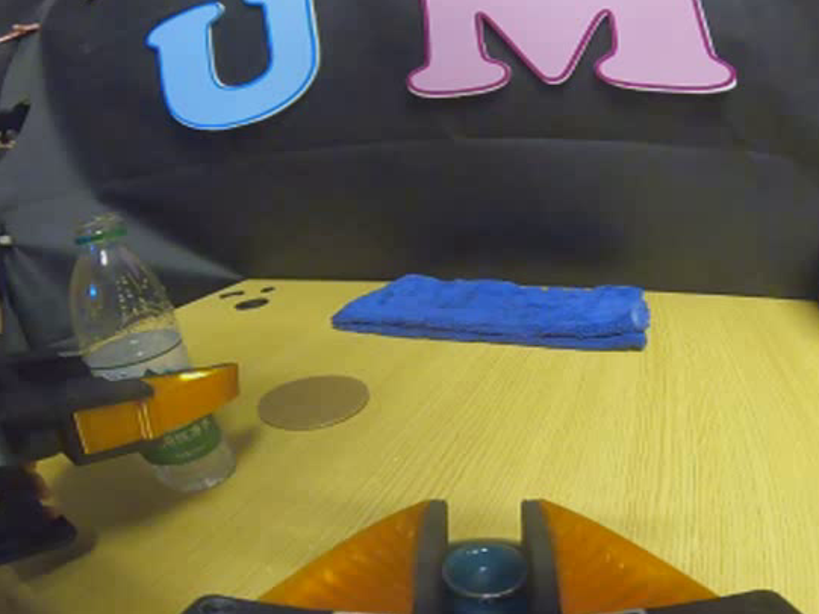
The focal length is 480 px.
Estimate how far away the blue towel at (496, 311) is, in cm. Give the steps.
Actual size ≈ 36.5 cm
Edge pixels: (349, 304), (649, 319)
Apparent size = sqrt((649 - 349)^2 + (319 - 304)^2) = 300 px
Depth = focal length * actual size / apparent size = 480 * 36.5 / 300 = 58.4 cm
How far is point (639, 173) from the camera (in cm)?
54.6
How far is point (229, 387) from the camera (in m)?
0.284
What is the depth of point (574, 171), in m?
0.564
